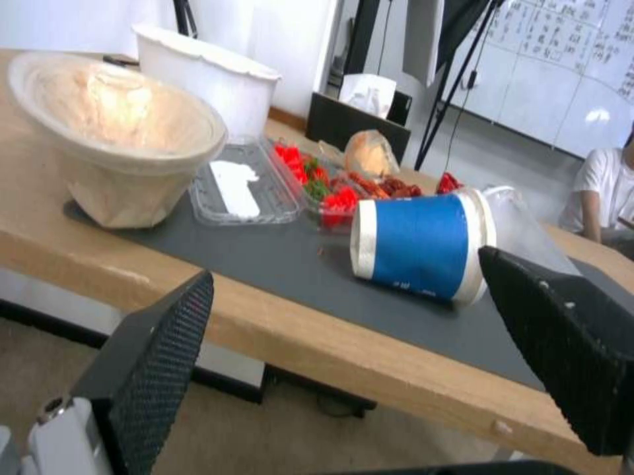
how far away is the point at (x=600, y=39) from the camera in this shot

It's about 224.0 cm away.

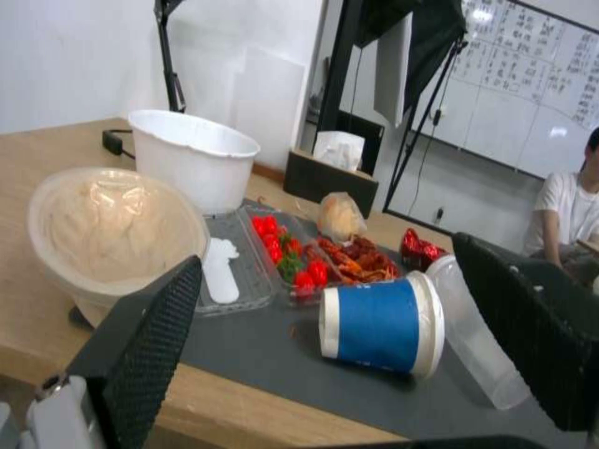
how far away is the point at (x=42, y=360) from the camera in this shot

It's about 23.1 cm away.

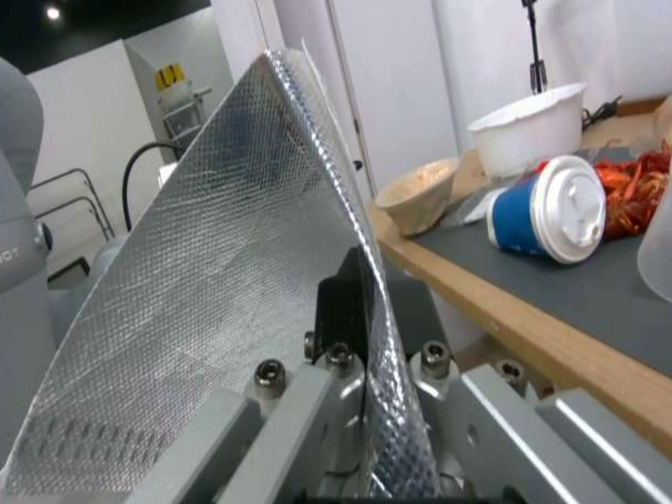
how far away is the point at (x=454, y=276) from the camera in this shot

It's about 46.2 cm away.

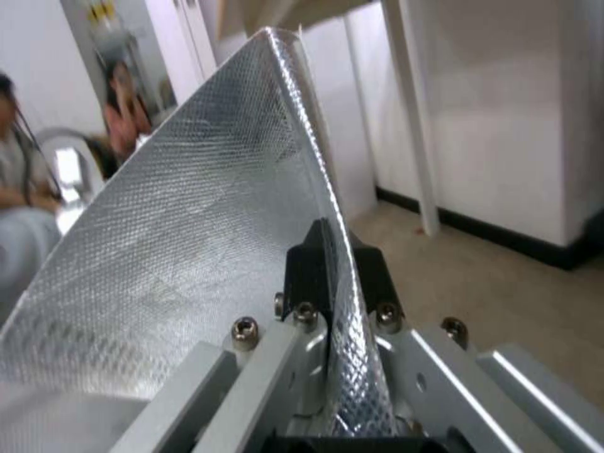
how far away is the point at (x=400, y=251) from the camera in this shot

It's about 116.2 cm away.

